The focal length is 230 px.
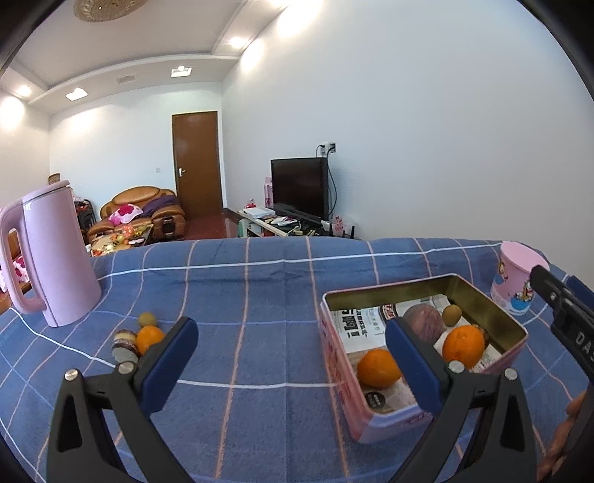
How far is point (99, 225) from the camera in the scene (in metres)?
2.31

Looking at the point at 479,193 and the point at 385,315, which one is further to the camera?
the point at 479,193

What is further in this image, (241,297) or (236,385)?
(241,297)

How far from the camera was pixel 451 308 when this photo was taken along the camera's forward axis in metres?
0.22

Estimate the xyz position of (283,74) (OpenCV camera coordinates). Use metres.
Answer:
(-0.066, -1.792, 1.740)

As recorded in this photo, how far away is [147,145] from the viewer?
310.5 centimetres

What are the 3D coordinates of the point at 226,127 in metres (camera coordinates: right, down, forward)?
(-1.148, -2.270, 3.496)

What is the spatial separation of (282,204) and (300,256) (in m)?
1.76

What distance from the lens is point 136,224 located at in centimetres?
213.9

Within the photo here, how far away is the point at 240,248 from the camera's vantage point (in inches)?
12.82

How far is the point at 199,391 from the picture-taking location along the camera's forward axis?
0.541 ft

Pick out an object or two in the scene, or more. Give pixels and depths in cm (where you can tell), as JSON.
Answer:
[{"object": "blue checked cloth", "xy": [259, 297], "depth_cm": 28.9}, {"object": "small greenish fruit", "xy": [146, 318], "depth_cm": 23.1}, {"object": "pink kettle", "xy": [55, 256]}, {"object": "pink tin", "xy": [518, 336]}]

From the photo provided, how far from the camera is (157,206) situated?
293.7 centimetres

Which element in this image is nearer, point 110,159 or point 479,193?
point 479,193

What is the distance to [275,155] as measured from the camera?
7.323 ft

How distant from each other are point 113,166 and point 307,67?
11.595 ft

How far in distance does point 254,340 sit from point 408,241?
26.9 centimetres

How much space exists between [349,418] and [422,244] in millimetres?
287
